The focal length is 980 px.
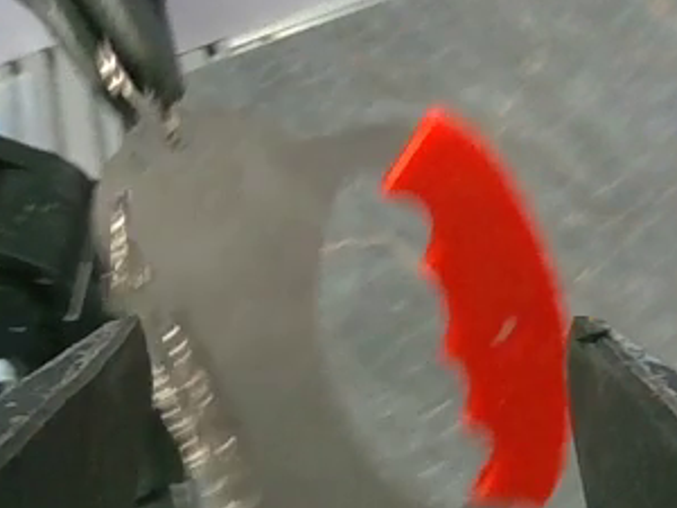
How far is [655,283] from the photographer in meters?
0.511

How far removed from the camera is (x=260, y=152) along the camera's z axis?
0.194m

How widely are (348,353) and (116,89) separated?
36.4 cm

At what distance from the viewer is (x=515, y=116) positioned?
609 mm

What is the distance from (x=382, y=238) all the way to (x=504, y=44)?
176mm

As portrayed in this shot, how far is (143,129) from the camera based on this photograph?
184 mm

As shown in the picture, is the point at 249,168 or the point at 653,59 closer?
the point at 249,168

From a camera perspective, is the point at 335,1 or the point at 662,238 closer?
the point at 662,238

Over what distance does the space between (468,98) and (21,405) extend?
1.792 feet

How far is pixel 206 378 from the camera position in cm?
20.4

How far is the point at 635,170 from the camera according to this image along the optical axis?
560 mm

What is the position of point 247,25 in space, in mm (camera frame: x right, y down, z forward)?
(-74, -186, 794)

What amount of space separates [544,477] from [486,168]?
0.090 m

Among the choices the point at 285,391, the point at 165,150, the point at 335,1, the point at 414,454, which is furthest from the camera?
the point at 335,1

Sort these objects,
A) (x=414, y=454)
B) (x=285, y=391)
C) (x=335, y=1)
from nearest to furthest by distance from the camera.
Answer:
(x=285, y=391) → (x=414, y=454) → (x=335, y=1)

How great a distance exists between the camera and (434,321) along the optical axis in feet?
1.735

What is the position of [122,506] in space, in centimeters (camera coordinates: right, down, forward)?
(-2.8, 3.3, 13.0)

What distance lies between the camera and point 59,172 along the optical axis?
1.571 feet

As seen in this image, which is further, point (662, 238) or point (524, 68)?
point (524, 68)

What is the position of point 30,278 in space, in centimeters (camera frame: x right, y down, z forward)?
(-14.0, 1.1, 45.0)

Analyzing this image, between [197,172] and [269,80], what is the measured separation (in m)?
0.508

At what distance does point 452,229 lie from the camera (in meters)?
0.207

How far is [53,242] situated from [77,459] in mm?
363
